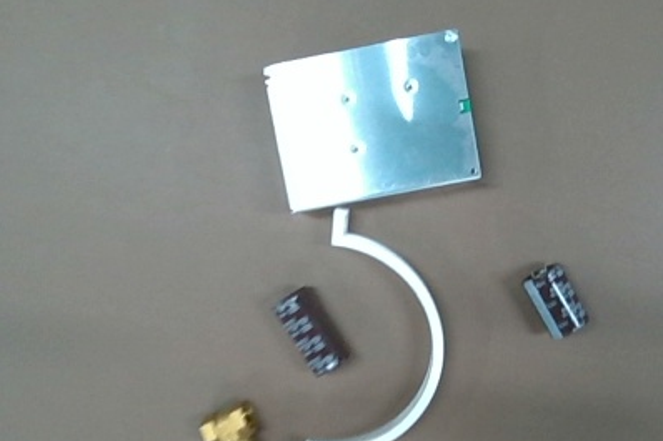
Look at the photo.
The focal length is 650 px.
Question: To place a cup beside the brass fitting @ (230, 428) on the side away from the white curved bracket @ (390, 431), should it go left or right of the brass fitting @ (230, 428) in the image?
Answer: left

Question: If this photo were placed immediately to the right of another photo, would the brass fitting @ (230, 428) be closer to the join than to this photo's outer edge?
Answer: yes

